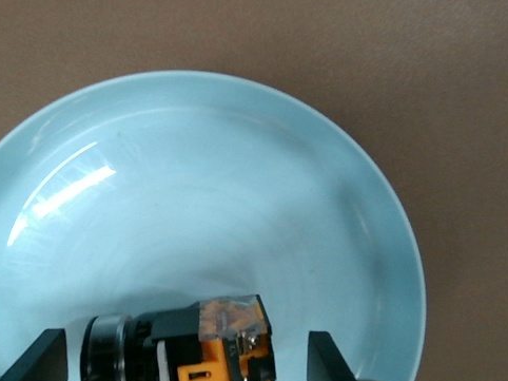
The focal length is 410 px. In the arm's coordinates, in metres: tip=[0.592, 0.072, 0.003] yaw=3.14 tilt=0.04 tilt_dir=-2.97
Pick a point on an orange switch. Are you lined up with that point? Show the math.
Orange switch: at (189, 363)
Spot straight below the gripper: (187, 353)
Offset right in the picture: about 0.001 m
Offset up in the picture: about 0.009 m, after correcting for the viewing angle (in raw pixels, the point is below the landing spot)
Picture right, in the arm's axes = (cos(yaw), sin(yaw)) = (cos(3.14), sin(3.14)) = (-1.000, 0.002)
Picture up, in the arm's axes = (-sin(yaw), cos(yaw)) = (-0.002, -1.000)
Move = offset right * picture right + offset up * picture up = 0.001 * (-1.000, 0.002) + 0.009 * (-0.002, -1.000) = (-0.001, -0.009) m
Target = tip + move = (0.592, 0.072) + (-0.001, -0.009) = (0.591, 0.063) m
Length of the move = sqrt((-0.001)^2 + (-0.009)^2) = 0.009 m
Lined up (within 0.02 m)? 0.009 < 0.02, so yes
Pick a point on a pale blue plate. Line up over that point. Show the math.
Pale blue plate: at (189, 173)
Spot straight below the gripper: (187, 353)
Offset right in the picture: about 0.003 m
Offset up in the picture: about 0.072 m
Picture right, in the arm's axes = (cos(yaw), sin(yaw)) = (cos(3.14), sin(3.14)) = (-1.000, 0.002)
Picture up, in the arm's axes = (-sin(yaw), cos(yaw)) = (-0.002, -1.000)
Move = offset right * picture right + offset up * picture up = 0.003 * (-1.000, 0.002) + 0.072 * (-0.002, -1.000) = (-0.003, -0.072) m
Target = tip + move = (0.592, 0.072) + (-0.003, -0.072) = (0.589, 0.000) m
Length of the move = sqrt((-0.003)^2 + (-0.072)^2) = 0.072 m
Lined up to begin with (within 0.02 m)? 0.072 >= 0.02, so no
